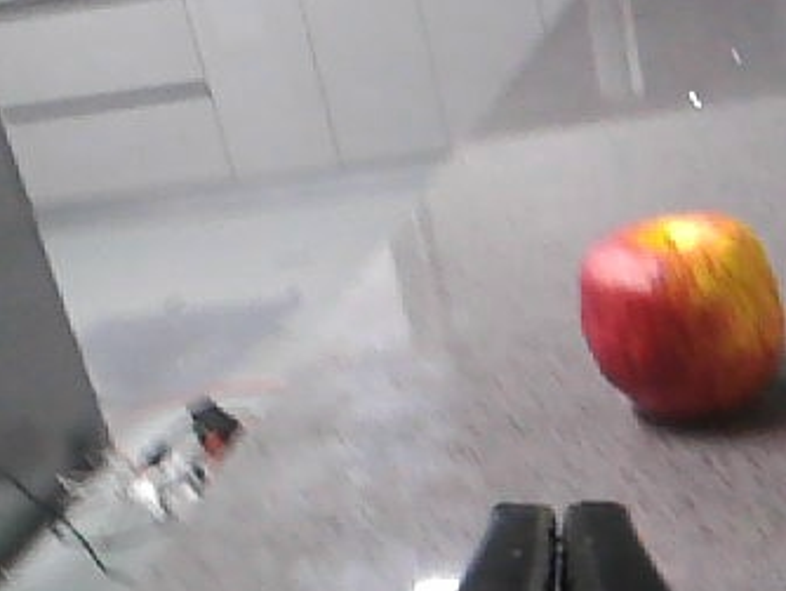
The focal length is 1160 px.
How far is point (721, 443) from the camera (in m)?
0.387
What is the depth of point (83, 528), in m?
2.220
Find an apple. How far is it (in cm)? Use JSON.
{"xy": [685, 321], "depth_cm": 37.7}
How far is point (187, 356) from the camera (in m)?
2.983
